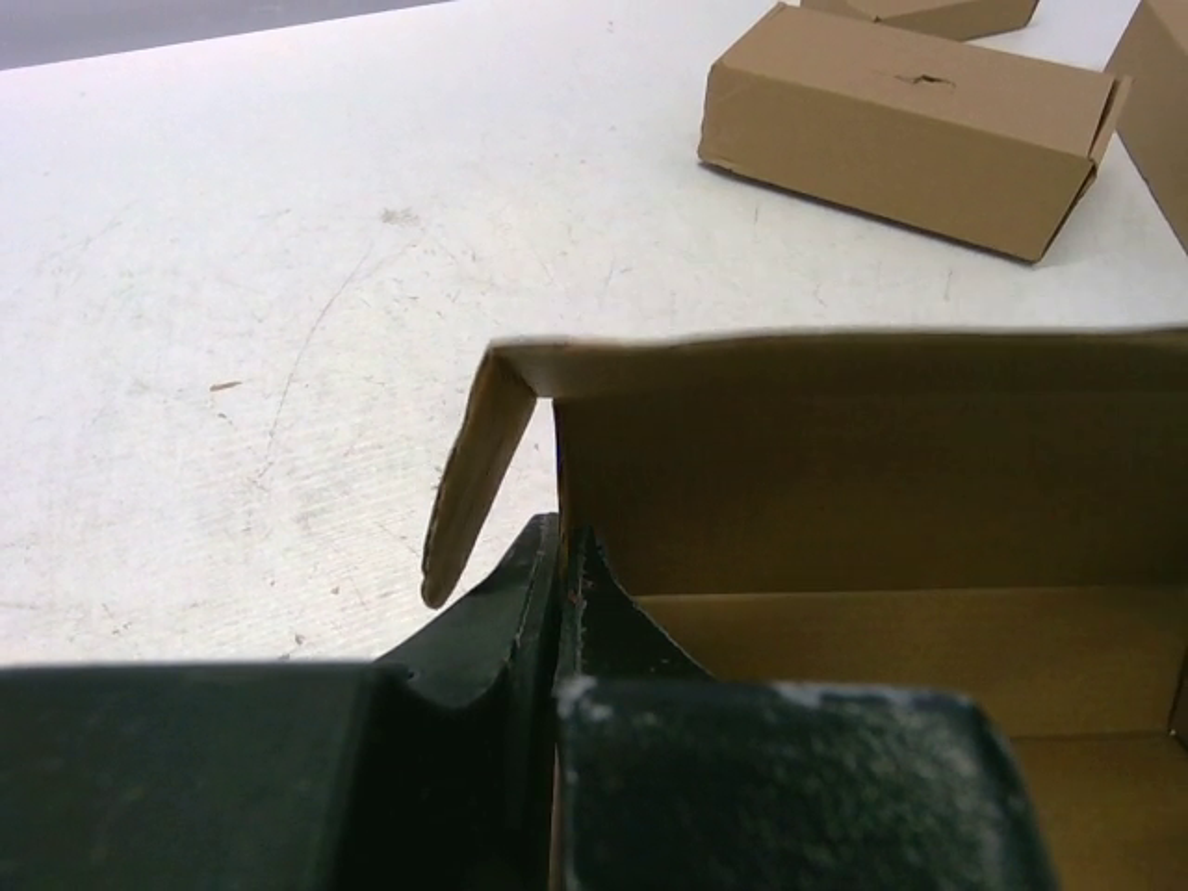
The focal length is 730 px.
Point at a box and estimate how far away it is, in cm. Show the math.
Position in the image: (958, 140)
Edges: (708, 89), (1094, 173)
Size in the image = sqrt((1094 - 708)**2 + (173 - 89)**2) = 395 px
Actual size ~ 17.7 cm
Depth = focal length * actual size / size in the image = 730 * 17.7 / 395 = 32.7 cm
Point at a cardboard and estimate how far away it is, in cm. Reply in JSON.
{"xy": [1153, 51], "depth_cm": 39.2}
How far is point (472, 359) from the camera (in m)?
0.313
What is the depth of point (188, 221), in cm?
37.7
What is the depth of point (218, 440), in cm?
28.9
